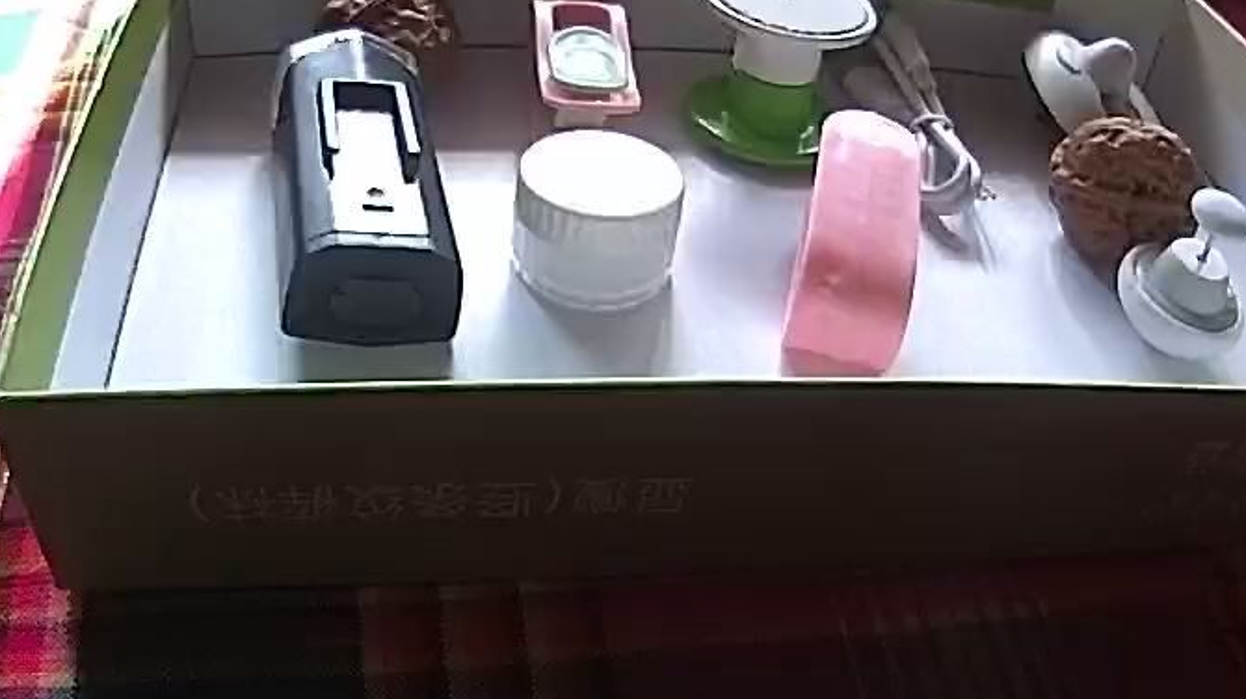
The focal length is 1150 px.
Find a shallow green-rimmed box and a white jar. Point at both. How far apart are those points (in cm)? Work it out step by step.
Shallow green-rimmed box: pixel (765, 478), depth: about 13.4 cm
White jar: pixel (597, 218), depth: about 17.0 cm
Gap across the image: about 4.4 cm
Depth gap = 17.0 - 13.4 = 3.6 cm
Distance = sqrt(gap across the image^2 + depth gap^2) = sqrt(4.4^2 + 3.6^2) = 5.7 cm
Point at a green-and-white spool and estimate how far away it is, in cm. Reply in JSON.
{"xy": [774, 69], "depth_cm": 20.1}
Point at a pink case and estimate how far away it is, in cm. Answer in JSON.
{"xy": [852, 246], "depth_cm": 16.3}
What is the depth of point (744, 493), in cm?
13.6
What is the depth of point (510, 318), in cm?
18.2
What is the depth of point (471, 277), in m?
0.188
